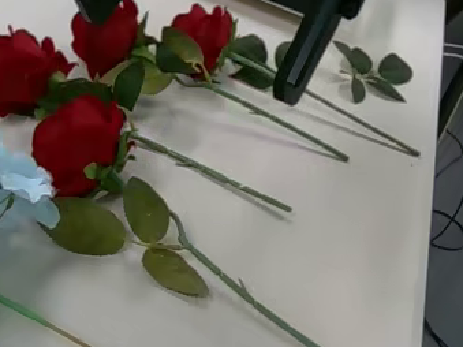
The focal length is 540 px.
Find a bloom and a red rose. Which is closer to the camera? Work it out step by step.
Bloom: at (103, 48), depth ~ 52.9 cm
Red rose: at (14, 71), depth ~ 45.9 cm
Comparison: 45.9 < 52.9
Closer to the camera: red rose
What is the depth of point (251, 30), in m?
0.718
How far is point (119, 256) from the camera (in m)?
0.418
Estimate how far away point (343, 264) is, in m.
0.472
